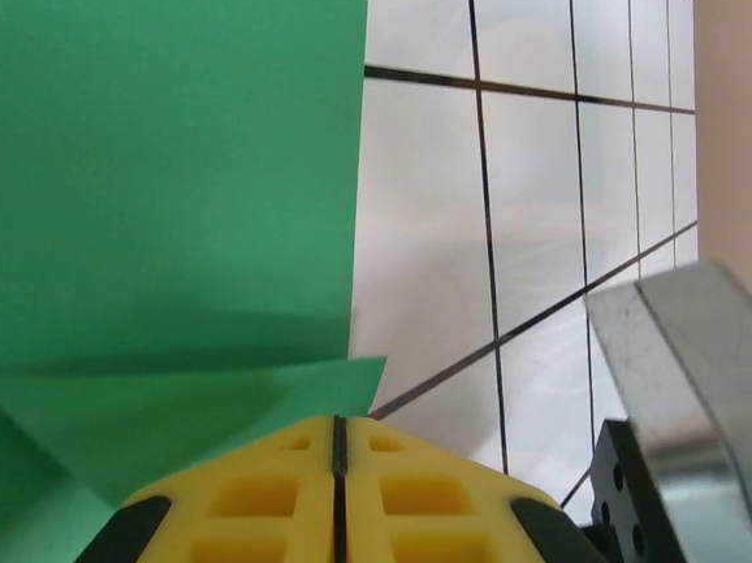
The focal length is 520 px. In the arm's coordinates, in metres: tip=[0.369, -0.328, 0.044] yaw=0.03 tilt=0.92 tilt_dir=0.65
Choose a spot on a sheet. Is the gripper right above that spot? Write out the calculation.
Sheet: at (142, 199)
Spot straight below the gripper: (237, 408)
Error right in the image ≈ -0.022 m
Error up in the image ≈ 0.046 m
Image right, in the arm's axes = (cos(yaw), sin(yaw)) = (cos(0.03), sin(0.03)) = (1.000, 0.030)
Image up, in the arm's axes = (-sin(yaw), cos(yaw)) = (-0.030, 1.000)
Move = error right · image right + error up · image up = -0.022 · (1.000, 0.030) + 0.046 · (-0.030, 1.000) = (-0.023, 0.045) m
New position = tip + move = (0.369, -0.328) + (-0.023, 0.045) = (0.346, -0.283) m
Length of the move = √((-0.023)² + 0.045²) = 0.051 m
Lined up (within 0.02 m)? 0.051 ≥ 0.02, so no
